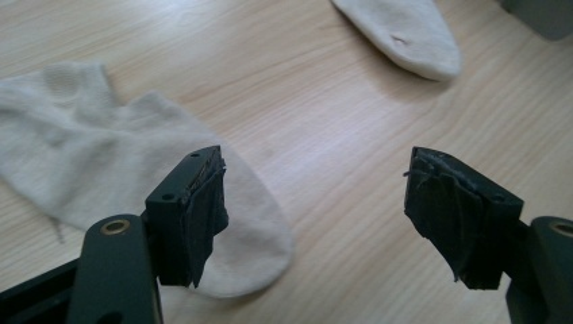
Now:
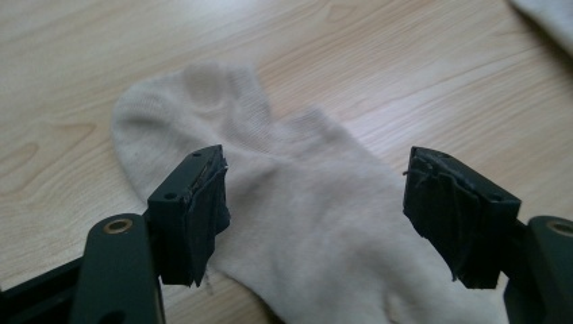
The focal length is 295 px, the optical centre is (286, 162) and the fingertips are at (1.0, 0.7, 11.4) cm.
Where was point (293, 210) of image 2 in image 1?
[126, 170]
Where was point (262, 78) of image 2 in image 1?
[118, 74]
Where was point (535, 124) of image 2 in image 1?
[345, 94]
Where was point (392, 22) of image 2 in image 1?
[234, 23]
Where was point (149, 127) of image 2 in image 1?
[8, 116]
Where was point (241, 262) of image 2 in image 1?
[86, 215]
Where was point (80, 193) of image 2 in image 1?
out of view
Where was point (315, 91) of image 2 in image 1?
[162, 81]
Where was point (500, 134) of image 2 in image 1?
[316, 104]
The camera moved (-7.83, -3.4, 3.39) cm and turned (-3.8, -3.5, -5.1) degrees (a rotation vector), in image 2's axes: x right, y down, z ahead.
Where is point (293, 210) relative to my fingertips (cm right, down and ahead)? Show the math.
Same point in image 1: (126, 170)
Lens distortion: small
With the camera's turn undone = (126, 170) rotated by (3.8, 3.5, 5.1) degrees = (149, 137)
Disparity in x = 149 − 293 = -144 px
Pixels from centre = 149 − 286 = -137 px
Depth = (focal length × move right − pixels from centre × move ahead) ÷ disparity = (295 × (-7.83) − (-137) × 3.39) ÷ (-144) = (-2309.85 − (-464.43)) ÷ (-144) = -1845.42 ÷ (-144) = 12.8 cm
Right of the camera = (x − centre x) × depth ÷ focal length = (293 − 286) × 12.8 ÷ 295 = 0.3 cm
Down from the camera = (y − centre y) × depth ÷ focal length = (210 − 162) × 12.8 ÷ 295 = 2.1 cm
From the fingertips = (right, down, depth) − fingertips = (0.3, 2.1, 12.8) − (1.0, 0.7, 11.4) = (-0.7, 1.4, 1.4) cm
Would the fingertips close on that exact spot? maybe
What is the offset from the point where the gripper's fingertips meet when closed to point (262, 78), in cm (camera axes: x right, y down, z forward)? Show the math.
Same point in image 1: (118, 74)
Lens distortion: small
With the camera's turn undone = (118, 74) rotated by (3.8, 3.5, 5.1) degrees = (147, 42)
Disparity in x = 147 − 262 = -115 px
Pixels from centre = 147 − 286 = -139 px
Depth = (focal length × move right − pixels from centre × move ahead) ÷ disparity = (295 × (-7.83) − (-139) × 3.39) ÷ (-115) = (-2309.85 − (-471.21)) ÷ (-115) = -1838.64 ÷ (-115) = 16.0 cm
Right of the camera = (x − centre x) × depth ÷ focal length = (262 − 286) × 16.0 ÷ 295 = -1.3 cm
Down from the camera = (y − centre y) × depth ÷ focal length = (78 − 162) × 16.0 ÷ 295 = -4.6 cm
From the fingertips = (right, down, depth) − fingertips = (-1.3, -4.6, 16.0) − (1.0, 0.7, 11.4) = (-2.3, -5.3, 4.6) cm
Would the fingertips close on that exact spot? no
